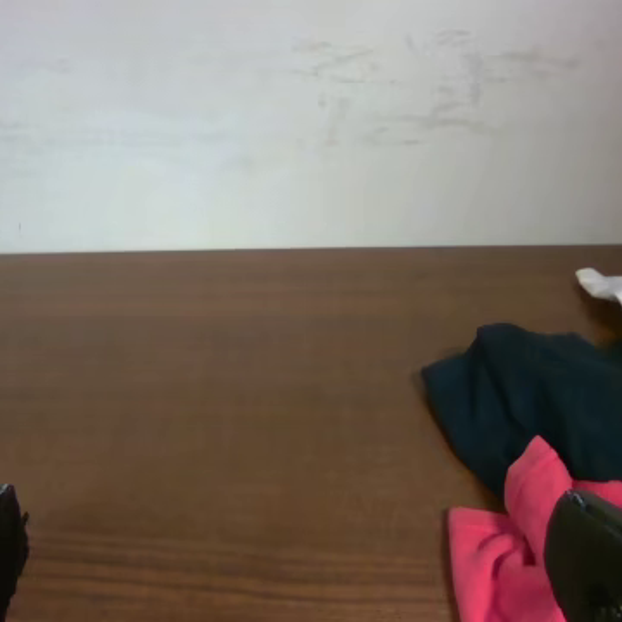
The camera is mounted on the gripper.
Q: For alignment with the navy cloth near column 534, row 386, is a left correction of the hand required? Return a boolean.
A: False
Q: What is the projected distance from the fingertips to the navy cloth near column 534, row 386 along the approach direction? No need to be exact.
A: Around 0.23 m to go.
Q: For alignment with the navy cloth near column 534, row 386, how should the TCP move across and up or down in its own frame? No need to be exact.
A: It's 0.16 m to the right and 0.12 m down.
